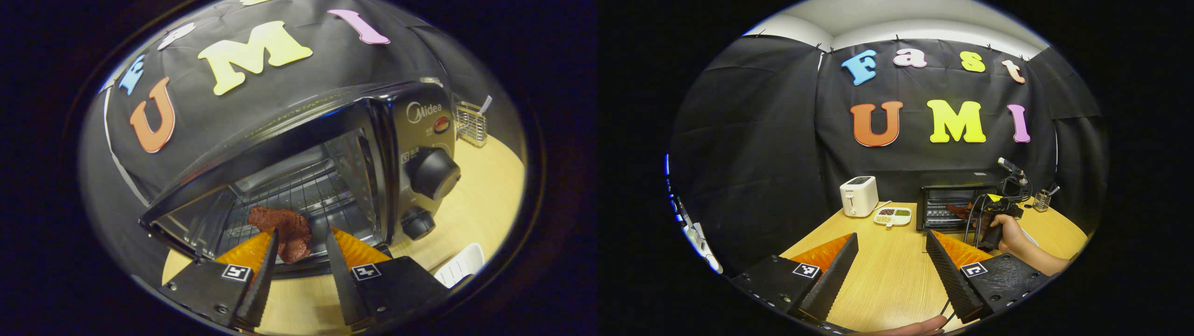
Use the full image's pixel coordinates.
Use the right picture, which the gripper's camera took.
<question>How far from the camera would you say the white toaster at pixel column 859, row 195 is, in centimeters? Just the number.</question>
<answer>57.0</answer>
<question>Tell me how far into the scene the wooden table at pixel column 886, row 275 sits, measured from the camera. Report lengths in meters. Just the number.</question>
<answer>0.281</answer>
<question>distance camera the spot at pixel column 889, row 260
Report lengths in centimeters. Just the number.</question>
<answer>34.1</answer>
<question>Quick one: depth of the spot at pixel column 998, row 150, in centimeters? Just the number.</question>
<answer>69.0</answer>
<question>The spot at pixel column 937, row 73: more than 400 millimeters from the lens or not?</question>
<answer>Yes.</answer>
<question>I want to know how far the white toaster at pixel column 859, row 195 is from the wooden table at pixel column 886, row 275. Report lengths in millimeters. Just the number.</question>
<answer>359</answer>
